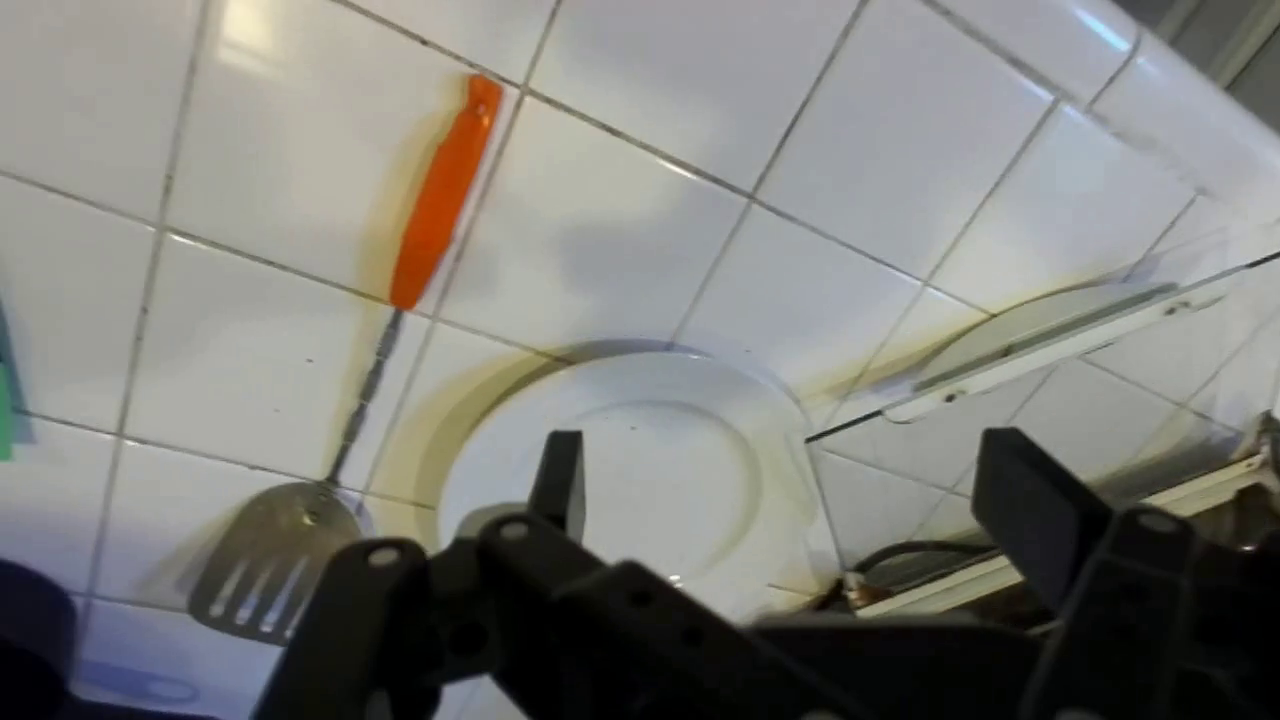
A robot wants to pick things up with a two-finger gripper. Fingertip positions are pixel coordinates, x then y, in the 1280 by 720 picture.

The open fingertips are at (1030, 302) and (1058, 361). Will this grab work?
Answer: Yes

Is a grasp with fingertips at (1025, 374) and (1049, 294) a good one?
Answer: Yes

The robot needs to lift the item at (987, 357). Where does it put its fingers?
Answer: [[1013, 295], [1062, 369]]

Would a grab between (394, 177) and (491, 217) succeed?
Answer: Yes

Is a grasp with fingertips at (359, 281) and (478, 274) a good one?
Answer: Yes

